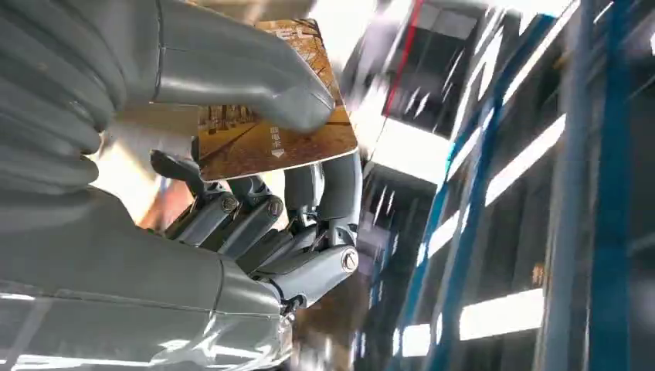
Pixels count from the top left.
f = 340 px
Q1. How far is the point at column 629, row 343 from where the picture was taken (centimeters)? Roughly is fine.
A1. 167 cm

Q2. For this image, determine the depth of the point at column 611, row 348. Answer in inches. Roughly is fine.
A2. 65 in

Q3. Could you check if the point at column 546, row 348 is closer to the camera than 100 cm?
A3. no

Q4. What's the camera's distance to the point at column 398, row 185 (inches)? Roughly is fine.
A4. 230 in

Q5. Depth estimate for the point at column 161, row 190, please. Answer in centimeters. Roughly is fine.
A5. 74 cm

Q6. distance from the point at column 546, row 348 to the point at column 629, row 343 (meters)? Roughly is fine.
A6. 0.39 m

